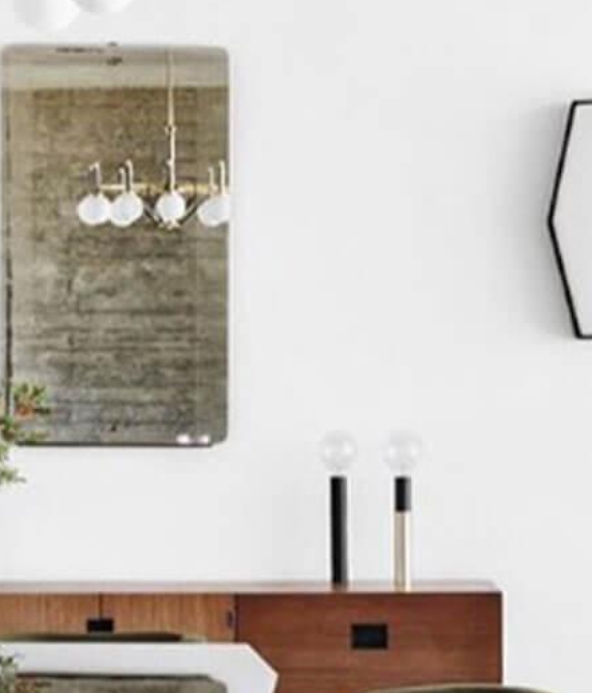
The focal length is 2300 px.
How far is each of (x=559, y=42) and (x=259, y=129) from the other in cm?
94

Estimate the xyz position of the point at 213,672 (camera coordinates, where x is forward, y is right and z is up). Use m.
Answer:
(4.62, -0.17, -0.66)

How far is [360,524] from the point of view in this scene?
6.91 metres

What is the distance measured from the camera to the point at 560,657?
6.90 meters

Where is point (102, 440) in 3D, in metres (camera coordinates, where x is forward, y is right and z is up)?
(6.89, -0.58, -0.28)

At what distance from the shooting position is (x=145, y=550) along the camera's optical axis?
6.92m

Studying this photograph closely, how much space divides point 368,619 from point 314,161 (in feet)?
4.68

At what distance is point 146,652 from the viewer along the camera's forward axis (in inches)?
198

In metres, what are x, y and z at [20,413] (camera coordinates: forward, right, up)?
(6.80, -0.81, -0.20)

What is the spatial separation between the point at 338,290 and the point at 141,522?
92cm

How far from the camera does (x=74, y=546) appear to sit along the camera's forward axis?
6.93 metres

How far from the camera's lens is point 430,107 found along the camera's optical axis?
6935mm

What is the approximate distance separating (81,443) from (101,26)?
125cm

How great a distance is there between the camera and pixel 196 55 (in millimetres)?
6933

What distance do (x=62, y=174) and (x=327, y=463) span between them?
117cm

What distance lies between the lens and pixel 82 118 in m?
6.93

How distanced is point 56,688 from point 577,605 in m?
2.87

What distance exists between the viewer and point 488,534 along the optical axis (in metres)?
6.89
